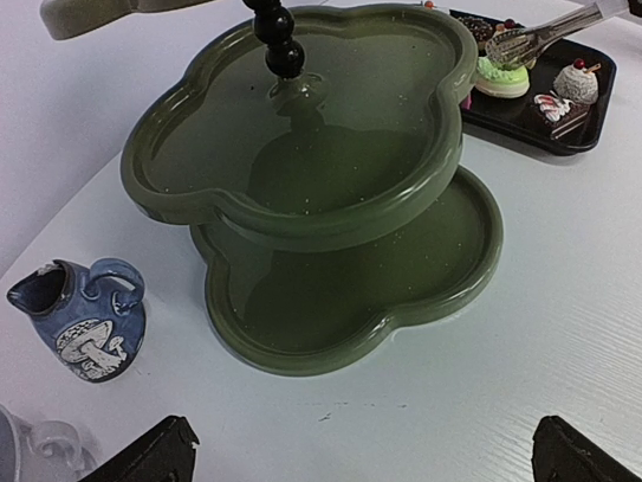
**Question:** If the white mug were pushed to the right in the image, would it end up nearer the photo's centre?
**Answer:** yes

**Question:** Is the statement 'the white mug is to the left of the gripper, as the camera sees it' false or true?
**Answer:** true

